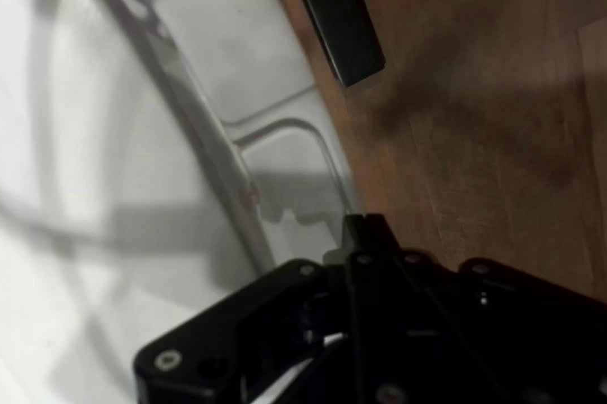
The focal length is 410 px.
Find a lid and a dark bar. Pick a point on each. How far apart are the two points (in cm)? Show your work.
Lid: at (3, 185), depth ~ 14.5 cm
Dark bar: at (348, 45), depth ~ 66.0 cm
Difference across the image ~ 31.4 cm
Depth difference = 66.0 - 14.5 = 51.5 cm
Total distance = sqrt(difference across the image**2 + depth difference**2) = sqrt(31.4**2 + 51.5**2) = 60.3 cm
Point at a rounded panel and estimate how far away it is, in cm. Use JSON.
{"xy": [289, 151], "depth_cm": 16.4}
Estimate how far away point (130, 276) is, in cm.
16.1
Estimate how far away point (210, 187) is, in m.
0.158
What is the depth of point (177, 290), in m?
0.166
